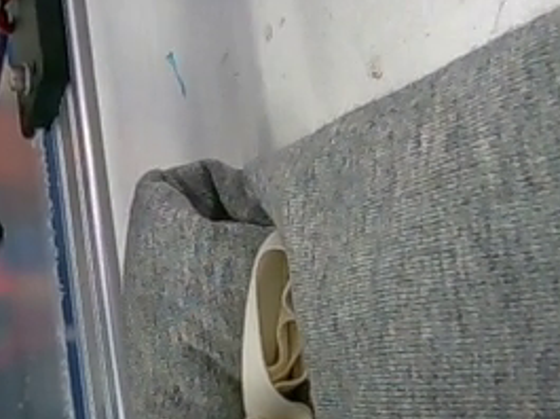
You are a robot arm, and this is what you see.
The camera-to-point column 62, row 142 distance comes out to 0.321 m.
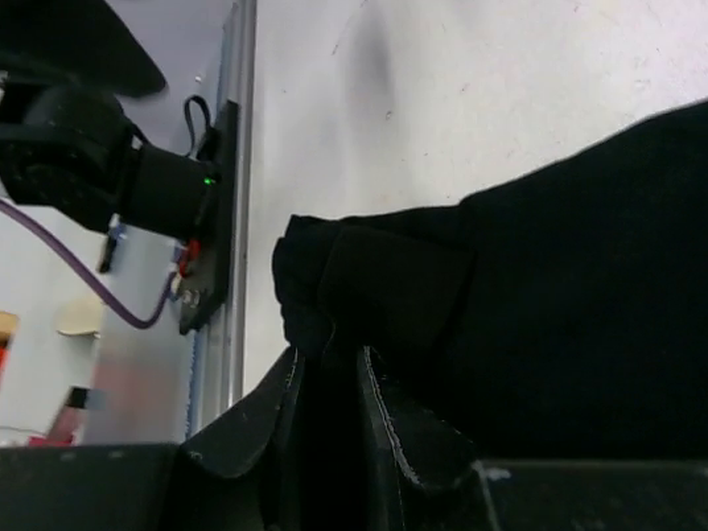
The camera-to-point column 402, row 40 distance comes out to 0.223 m.
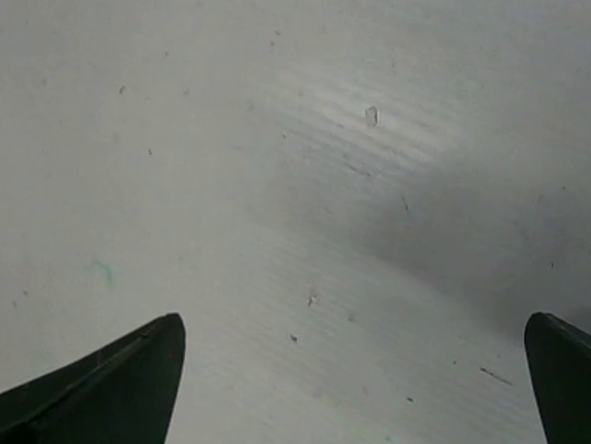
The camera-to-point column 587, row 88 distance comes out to 0.130 m.
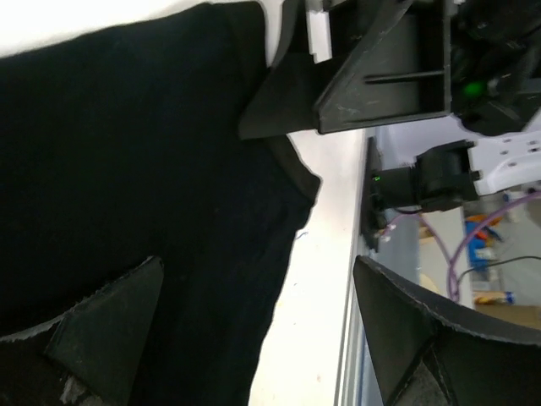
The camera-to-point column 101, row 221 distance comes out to 0.129 m.
